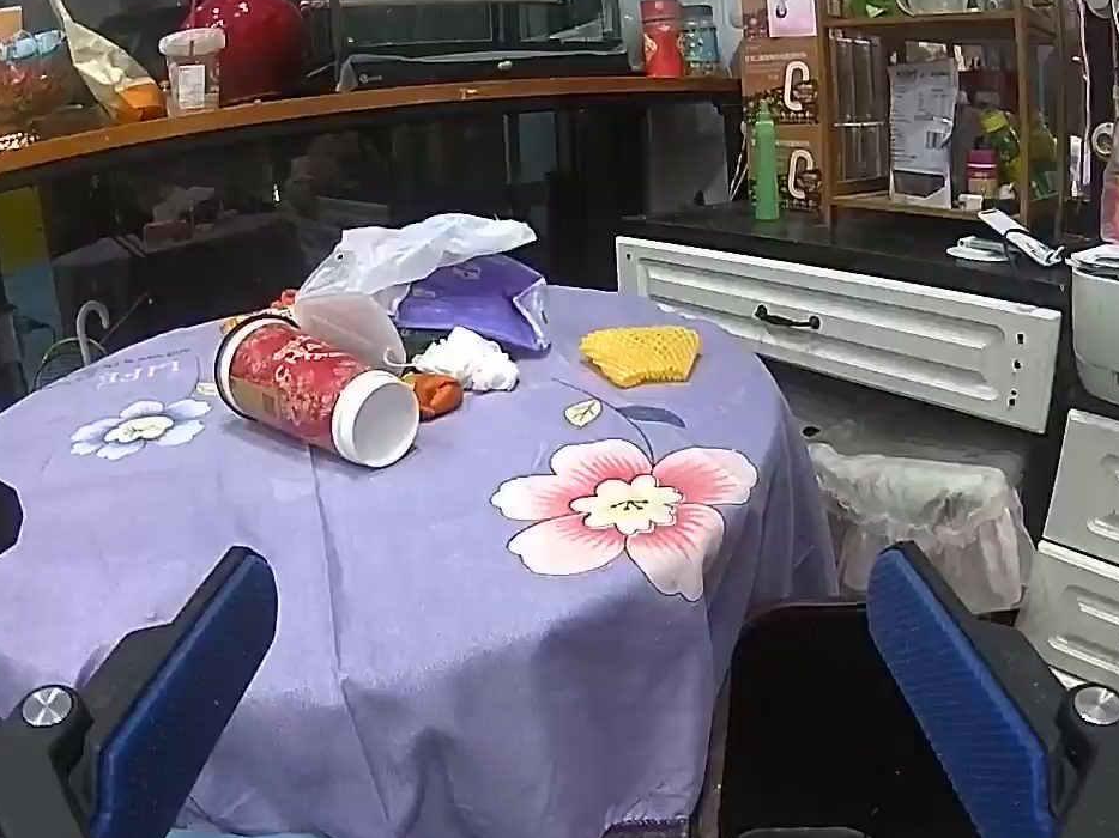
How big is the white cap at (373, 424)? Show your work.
Real size ≈ 6.3 cm
Opposite edges: (358, 464), (392, 375)
Apparent size = √((392 - 358)² + (464 - 375)²) = 95 px
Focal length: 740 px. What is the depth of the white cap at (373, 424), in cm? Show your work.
Distance from the camera = focal length · real size / apparent size = 740 · 6.3 / 95 = 49.1 cm
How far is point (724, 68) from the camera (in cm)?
141.4
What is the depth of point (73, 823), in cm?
5.0
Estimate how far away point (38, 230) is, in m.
1.34
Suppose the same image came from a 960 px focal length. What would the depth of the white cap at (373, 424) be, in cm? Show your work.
Distance from the camera = focal length · real size / apparent size = 960 · 6.3 / 95 = 63.7 cm
